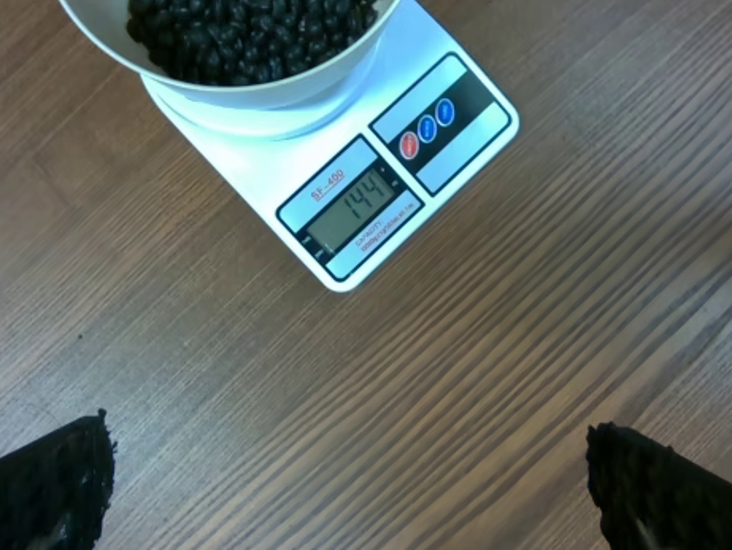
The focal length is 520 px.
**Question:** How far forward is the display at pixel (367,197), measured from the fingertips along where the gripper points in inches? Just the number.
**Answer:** 8.3

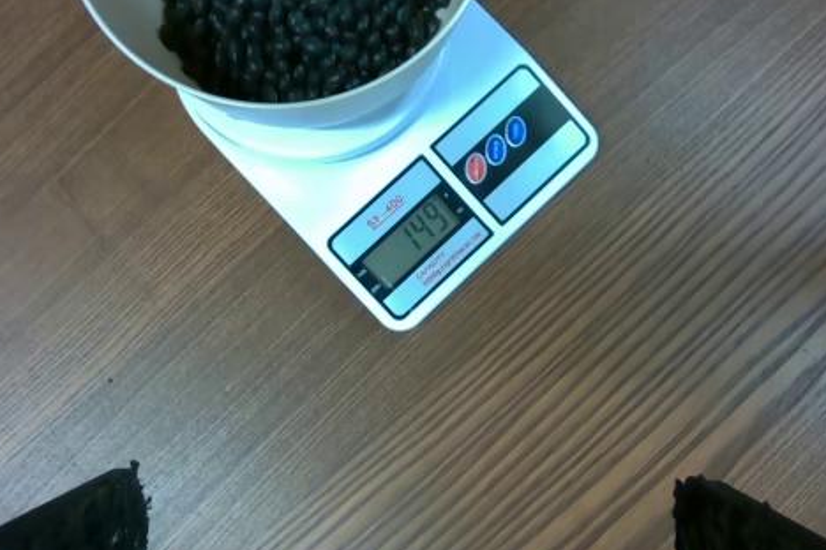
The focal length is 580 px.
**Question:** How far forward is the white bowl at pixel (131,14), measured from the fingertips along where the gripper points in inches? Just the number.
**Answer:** 7.8

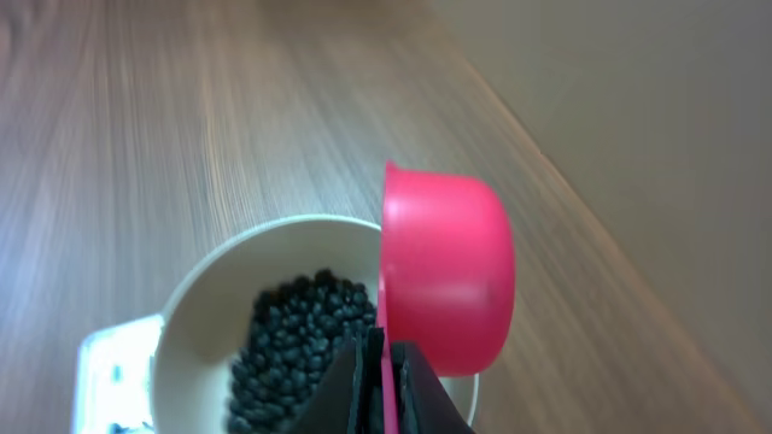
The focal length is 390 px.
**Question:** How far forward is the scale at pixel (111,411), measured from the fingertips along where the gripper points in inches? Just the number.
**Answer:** 4.0

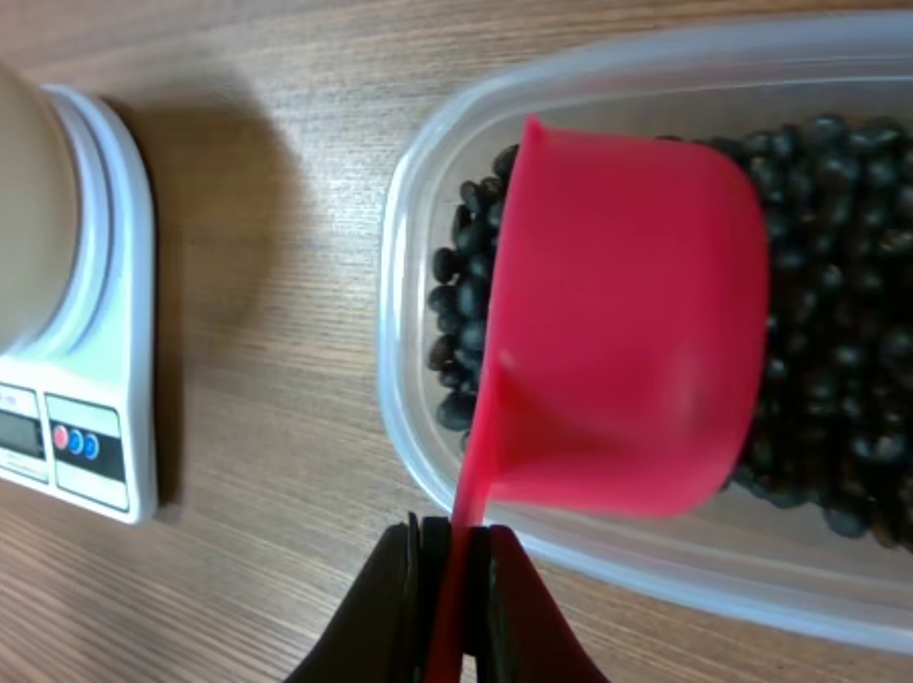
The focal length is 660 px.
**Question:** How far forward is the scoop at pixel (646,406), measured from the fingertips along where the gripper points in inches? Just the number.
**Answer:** 1.3

